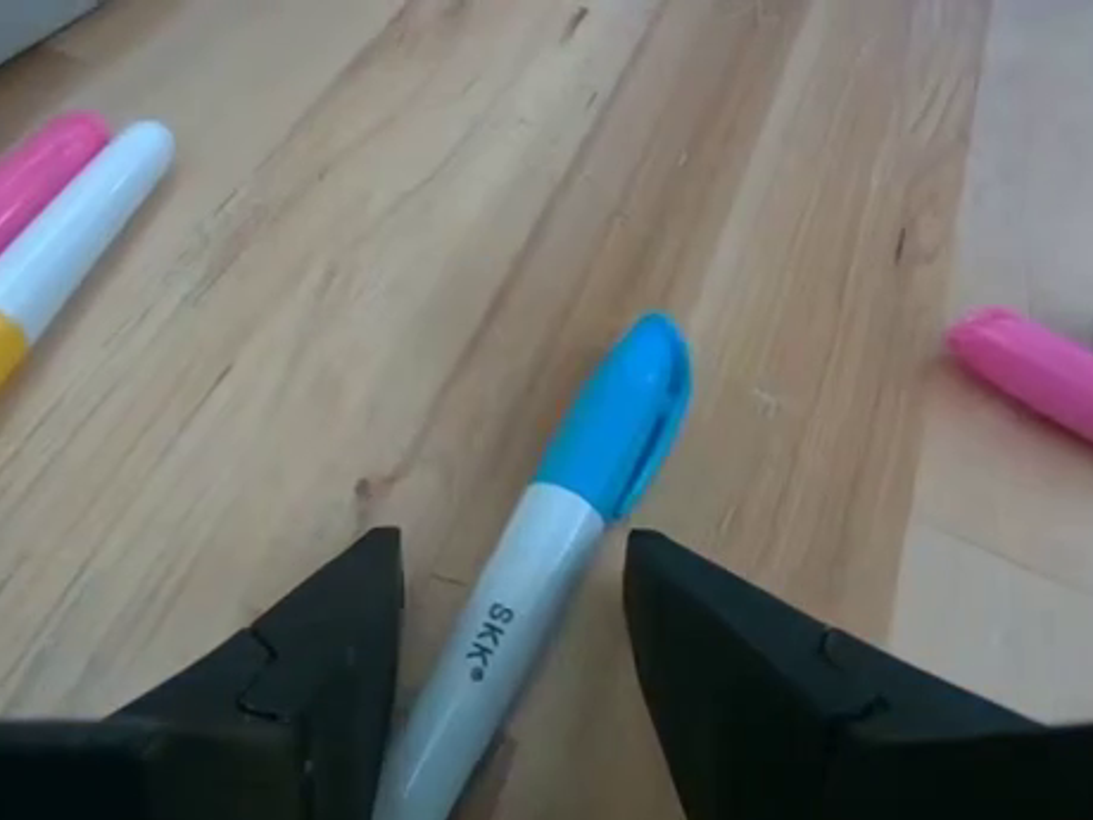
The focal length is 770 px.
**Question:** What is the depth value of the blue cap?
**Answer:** 11.6 centimeters or so.

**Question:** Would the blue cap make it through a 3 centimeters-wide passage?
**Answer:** yes

